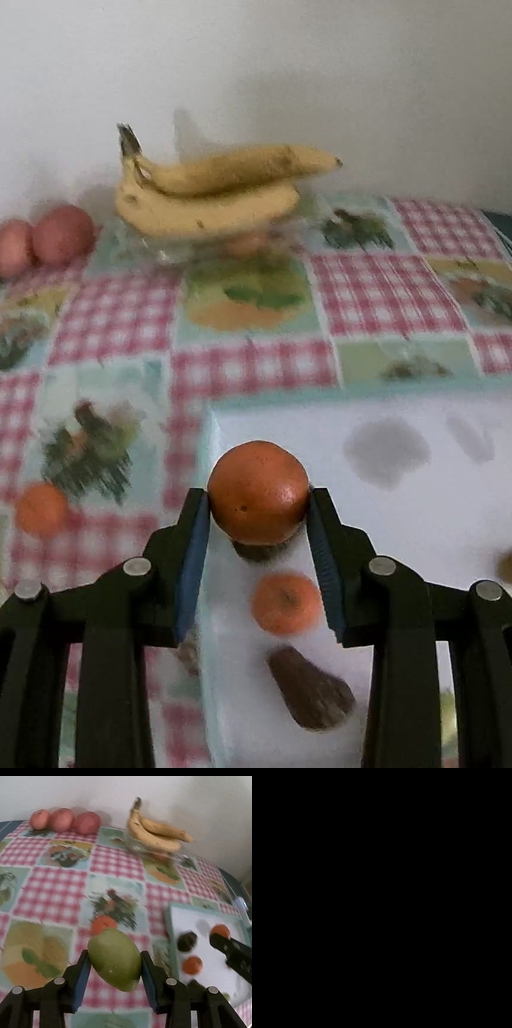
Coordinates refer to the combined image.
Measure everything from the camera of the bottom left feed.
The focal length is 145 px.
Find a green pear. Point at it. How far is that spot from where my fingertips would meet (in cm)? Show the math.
Where the fingertips would meet: pixel (113, 953), depth ≈ 13.1 cm
Green pear: pixel (114, 963), depth ≈ 9.7 cm
Ahead = object depth - fingertip depth = 9.7 - 13.1 = -3.4 cm
Right of the fingertips ≈ 0.1 cm
Down from the fingertips ≈ -0.1 cm
Straight-line distance = √(ahead² + right² + down²) = √((-3.4)² + 0.1² + (-0.1)²) = 3.4 cm
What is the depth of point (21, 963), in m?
0.18
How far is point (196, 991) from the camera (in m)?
0.07
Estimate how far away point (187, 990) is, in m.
0.06
